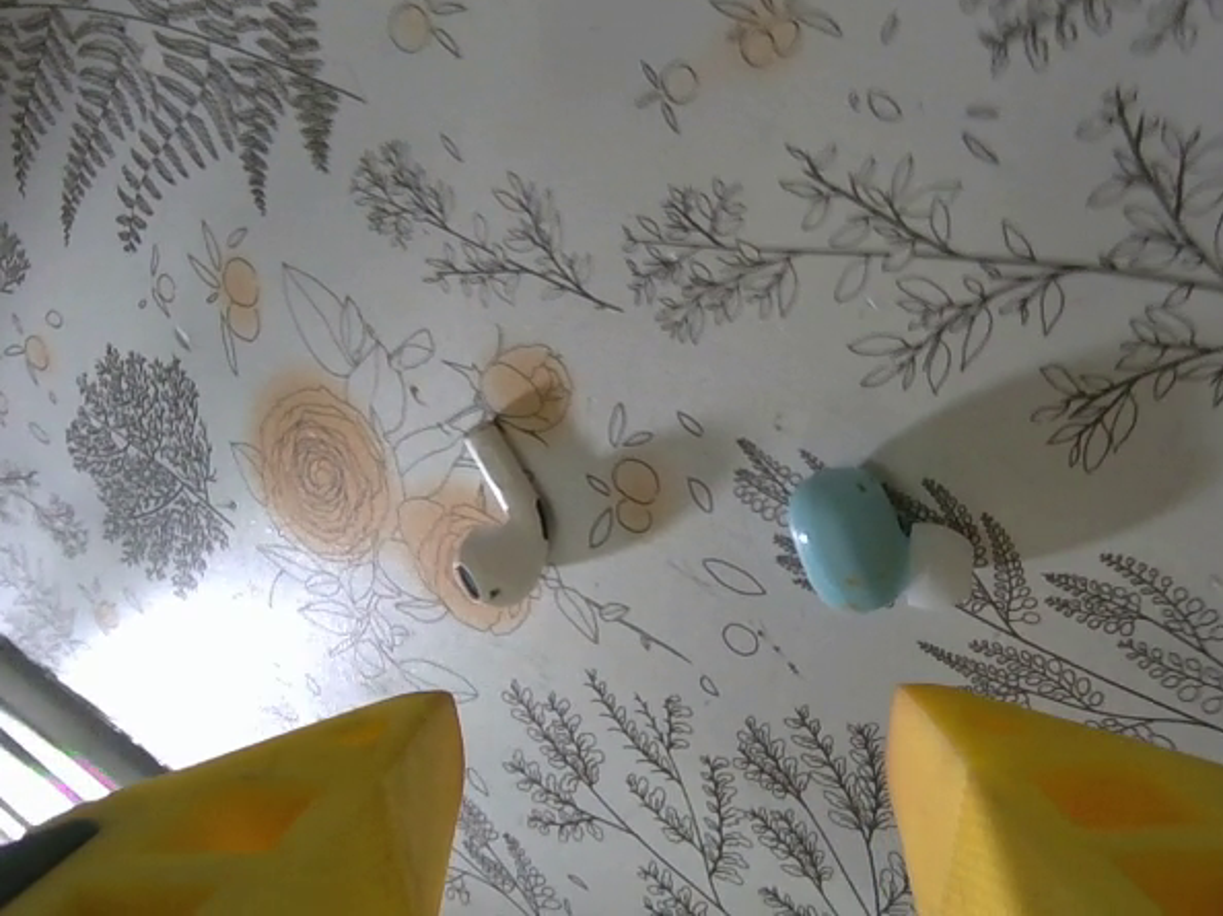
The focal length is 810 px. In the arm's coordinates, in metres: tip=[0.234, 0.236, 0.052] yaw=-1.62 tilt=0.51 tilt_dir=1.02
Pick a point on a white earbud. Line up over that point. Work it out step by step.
White earbud: at (501, 556)
Going straight down, the gripper lands at: (786, 590)
Offset right in the picture ≈ -0.047 m
Offset up in the picture ≈ 0.004 m
Picture right, in the arm's axes = (cos(yaw), sin(yaw)) = (cos(-1.62), sin(-1.62)) = (-0.049, -0.999)
Picture up, in the arm's axes = (-sin(yaw), cos(yaw)) = (0.999, -0.049)
Move = offset right × picture right + offset up × picture up = -0.047 × (-0.049, -0.999) + 0.004 × (0.999, -0.049) = (0.006, 0.047) m
New position = tip + move = (0.234, 0.236) + (0.006, 0.047) = (0.240, 0.283) m
Distance to move = √(0.006² + 0.047²) = 0.047 m
Lined up before the move (within 0.02 m)? 0.047 ≥ 0.02, so no
